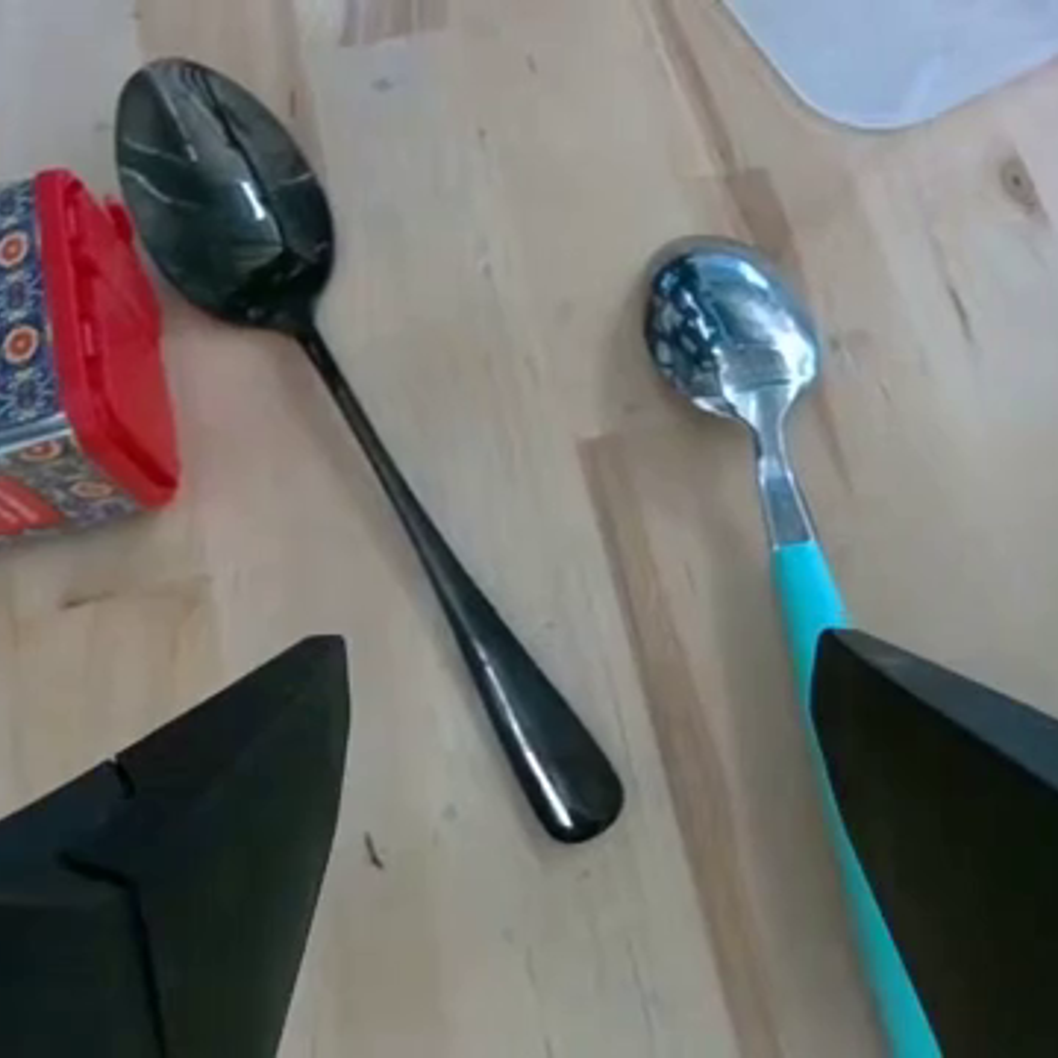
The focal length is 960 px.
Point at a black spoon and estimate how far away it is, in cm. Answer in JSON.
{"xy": [227, 201], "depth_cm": 21.8}
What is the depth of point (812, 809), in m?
0.196
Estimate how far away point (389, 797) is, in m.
0.198
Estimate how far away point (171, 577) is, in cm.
21.4
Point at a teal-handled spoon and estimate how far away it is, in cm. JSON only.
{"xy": [730, 321], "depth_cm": 22.2}
